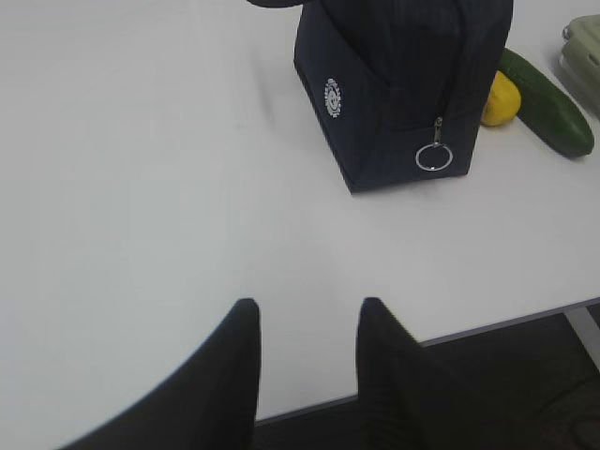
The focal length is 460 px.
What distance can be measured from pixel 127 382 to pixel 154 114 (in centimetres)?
21.7

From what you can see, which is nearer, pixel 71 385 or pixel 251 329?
pixel 251 329

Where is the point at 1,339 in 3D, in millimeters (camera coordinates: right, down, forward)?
(-178, 77, 277)

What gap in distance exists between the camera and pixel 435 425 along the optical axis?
2.65 inches

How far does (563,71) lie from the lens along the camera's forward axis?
0.457 meters

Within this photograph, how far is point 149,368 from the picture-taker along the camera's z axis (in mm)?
272

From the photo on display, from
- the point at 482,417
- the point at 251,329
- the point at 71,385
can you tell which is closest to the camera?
the point at 482,417

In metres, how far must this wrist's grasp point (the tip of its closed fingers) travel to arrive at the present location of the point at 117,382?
0.193

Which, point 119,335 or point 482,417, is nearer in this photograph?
point 482,417

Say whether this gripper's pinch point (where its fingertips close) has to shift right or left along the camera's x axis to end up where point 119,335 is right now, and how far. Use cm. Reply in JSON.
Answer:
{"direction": "left", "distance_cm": 11.2}

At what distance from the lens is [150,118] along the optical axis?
1.264ft

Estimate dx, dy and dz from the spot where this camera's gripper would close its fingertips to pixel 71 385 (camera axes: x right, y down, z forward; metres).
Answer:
(-0.132, 0.068, 0.144)

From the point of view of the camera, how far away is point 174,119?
0.386 metres

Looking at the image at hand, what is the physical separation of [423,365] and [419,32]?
20.4 centimetres

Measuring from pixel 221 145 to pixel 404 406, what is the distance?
32.0cm

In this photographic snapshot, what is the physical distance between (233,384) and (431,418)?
3.5 centimetres

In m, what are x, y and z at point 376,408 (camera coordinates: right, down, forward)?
(0.016, 0.041, 0.097)

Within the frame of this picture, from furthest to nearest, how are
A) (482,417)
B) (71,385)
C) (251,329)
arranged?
(71,385) > (251,329) > (482,417)

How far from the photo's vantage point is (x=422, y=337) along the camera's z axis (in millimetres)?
295

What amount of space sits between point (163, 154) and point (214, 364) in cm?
30.3

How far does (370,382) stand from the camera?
10.1cm

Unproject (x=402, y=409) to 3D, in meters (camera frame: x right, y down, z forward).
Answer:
(0.017, 0.032, 0.075)

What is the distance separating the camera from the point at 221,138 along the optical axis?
1.237 ft

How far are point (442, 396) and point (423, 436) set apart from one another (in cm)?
1.3

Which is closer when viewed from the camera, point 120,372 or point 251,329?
point 251,329

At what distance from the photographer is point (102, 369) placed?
27.0 cm

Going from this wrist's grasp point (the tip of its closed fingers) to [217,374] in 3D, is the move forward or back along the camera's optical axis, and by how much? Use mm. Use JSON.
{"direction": "back", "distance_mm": 38}
